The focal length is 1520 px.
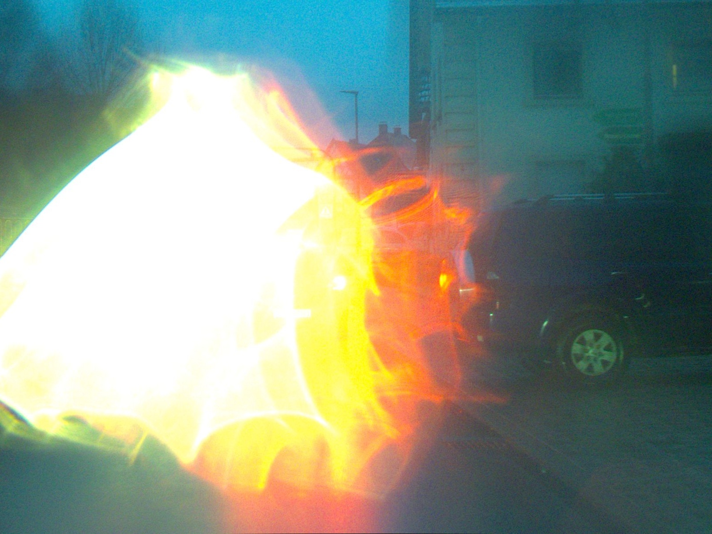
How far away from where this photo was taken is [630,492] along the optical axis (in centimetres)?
909

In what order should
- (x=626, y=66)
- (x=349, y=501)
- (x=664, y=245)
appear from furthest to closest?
(x=626, y=66), (x=664, y=245), (x=349, y=501)

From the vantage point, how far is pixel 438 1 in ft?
132

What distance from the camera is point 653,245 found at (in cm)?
1472

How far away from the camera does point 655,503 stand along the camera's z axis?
28.6 feet

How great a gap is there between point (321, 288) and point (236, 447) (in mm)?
10223

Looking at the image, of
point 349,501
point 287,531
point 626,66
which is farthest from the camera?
point 626,66

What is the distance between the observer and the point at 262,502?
8841mm

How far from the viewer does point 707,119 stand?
3393cm

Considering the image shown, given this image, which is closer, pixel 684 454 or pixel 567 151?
pixel 684 454

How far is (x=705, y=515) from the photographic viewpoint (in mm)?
8450

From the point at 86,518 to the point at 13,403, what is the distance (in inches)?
877

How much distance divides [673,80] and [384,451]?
975 inches

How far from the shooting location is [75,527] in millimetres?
7899

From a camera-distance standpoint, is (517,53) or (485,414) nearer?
(485,414)

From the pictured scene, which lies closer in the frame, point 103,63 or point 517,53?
point 517,53

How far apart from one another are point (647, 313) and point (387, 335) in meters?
7.12

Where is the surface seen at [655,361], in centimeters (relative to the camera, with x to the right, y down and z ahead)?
(286, 89, 1456)

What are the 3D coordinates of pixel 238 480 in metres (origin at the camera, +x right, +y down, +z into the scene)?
(-0.74, 1.33, 9.59)

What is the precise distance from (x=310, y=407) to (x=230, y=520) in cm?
1294

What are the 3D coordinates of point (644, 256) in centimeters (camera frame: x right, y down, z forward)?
(277, -10, 1467)

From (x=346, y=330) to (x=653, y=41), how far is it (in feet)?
51.2

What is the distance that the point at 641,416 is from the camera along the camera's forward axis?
12803 mm
